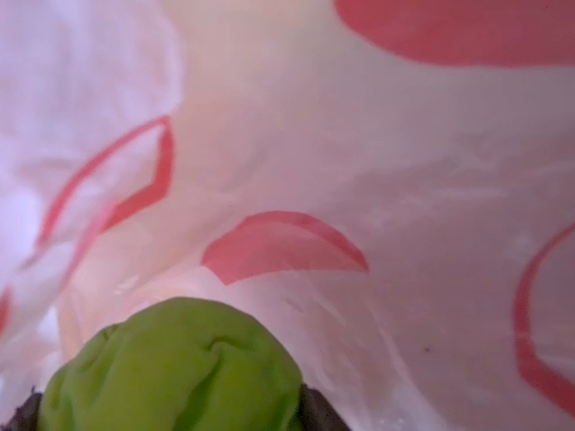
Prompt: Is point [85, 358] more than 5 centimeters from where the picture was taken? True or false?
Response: true

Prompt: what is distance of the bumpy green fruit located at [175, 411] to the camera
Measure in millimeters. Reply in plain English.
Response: Along the camera's viewing axis, the bumpy green fruit located at [175, 411] is 70 millimeters out.

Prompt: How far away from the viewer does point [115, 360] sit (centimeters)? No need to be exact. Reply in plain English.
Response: The range from the camera to point [115, 360] is 7 centimeters.

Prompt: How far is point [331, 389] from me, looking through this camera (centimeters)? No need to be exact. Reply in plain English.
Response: Seen from the camera, point [331, 389] lies at a depth of 14 centimeters.

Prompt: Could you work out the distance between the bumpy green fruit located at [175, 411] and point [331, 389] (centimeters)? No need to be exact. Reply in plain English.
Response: The segment joining the bumpy green fruit located at [175, 411] and point [331, 389] has a length of 8 centimeters.

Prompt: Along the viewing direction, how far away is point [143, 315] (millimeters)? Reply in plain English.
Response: Looking through the camera, point [143, 315] is about 81 millimeters away.

